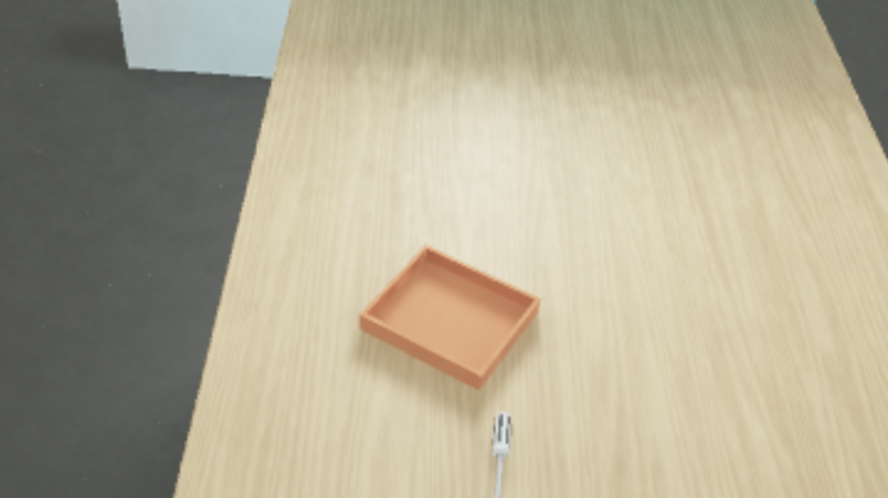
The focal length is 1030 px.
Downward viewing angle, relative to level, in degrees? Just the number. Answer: 43
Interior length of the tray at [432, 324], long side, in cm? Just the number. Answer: 14
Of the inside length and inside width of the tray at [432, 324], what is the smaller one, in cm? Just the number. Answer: 12
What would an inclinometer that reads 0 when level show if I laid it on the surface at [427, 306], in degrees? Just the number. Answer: 0
